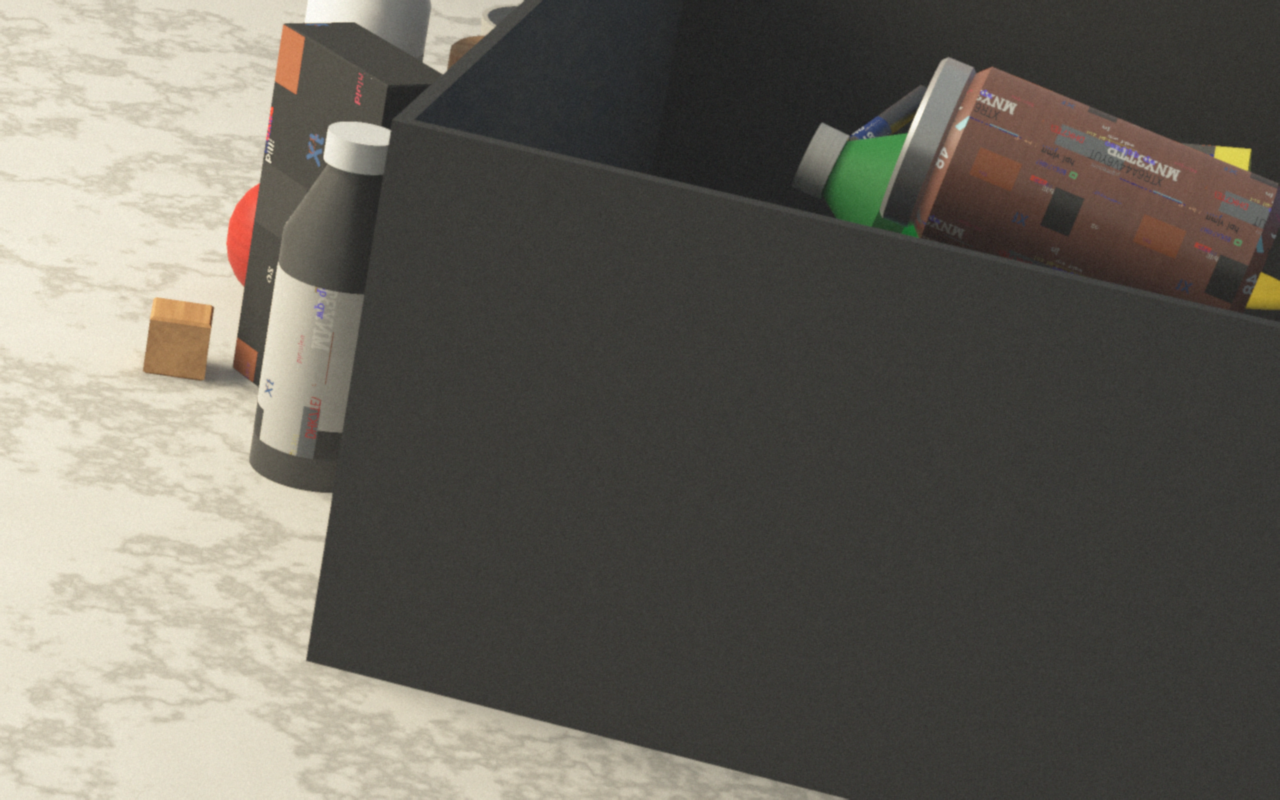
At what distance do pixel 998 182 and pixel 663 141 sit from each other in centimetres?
49.4

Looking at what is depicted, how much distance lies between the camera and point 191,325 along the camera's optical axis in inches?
66.07

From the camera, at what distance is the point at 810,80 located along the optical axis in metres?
1.938

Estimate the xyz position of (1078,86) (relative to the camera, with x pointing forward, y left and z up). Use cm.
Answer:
(191.0, -22.5, 16.1)

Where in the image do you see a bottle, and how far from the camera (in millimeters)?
(318,313), 1565 millimeters

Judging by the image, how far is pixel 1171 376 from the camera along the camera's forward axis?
52.33 inches

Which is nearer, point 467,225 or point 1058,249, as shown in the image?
point 467,225

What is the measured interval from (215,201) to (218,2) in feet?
1.252

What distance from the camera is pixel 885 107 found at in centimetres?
193.4

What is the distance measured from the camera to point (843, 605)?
4.536 feet

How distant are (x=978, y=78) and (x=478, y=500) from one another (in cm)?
28.3

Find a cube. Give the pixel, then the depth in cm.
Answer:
[178,339], 168.0 cm

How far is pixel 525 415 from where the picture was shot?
1.385 m

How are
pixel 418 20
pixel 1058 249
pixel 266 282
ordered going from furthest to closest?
1. pixel 418 20
2. pixel 266 282
3. pixel 1058 249

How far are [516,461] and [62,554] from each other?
8.33 inches

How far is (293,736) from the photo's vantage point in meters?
1.374

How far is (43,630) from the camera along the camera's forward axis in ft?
4.660

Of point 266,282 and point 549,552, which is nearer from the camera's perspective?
point 549,552

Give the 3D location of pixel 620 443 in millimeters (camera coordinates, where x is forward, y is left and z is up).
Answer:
(1381, 7, -16)
